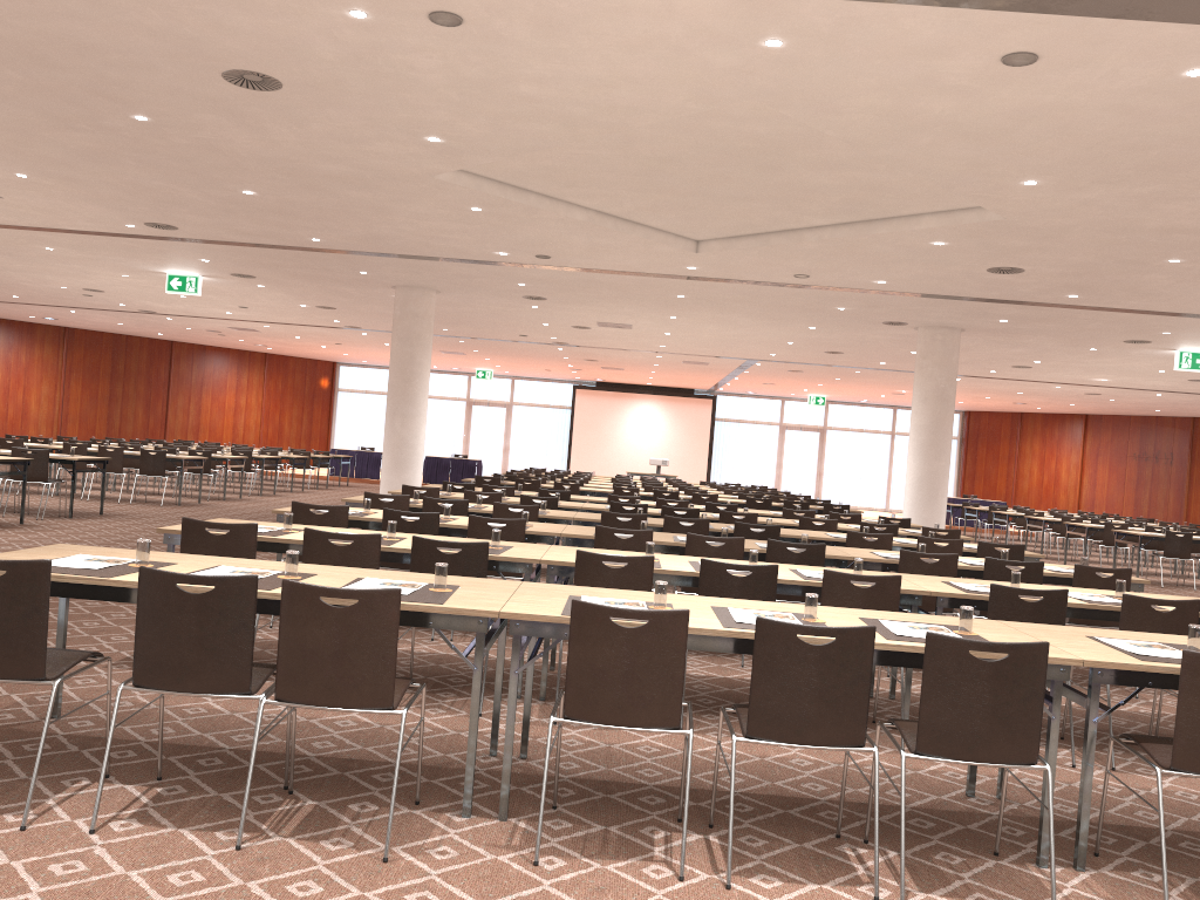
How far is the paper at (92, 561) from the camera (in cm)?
450.4
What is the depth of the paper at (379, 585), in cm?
447.6
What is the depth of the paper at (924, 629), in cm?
441.6
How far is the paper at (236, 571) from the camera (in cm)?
448.7
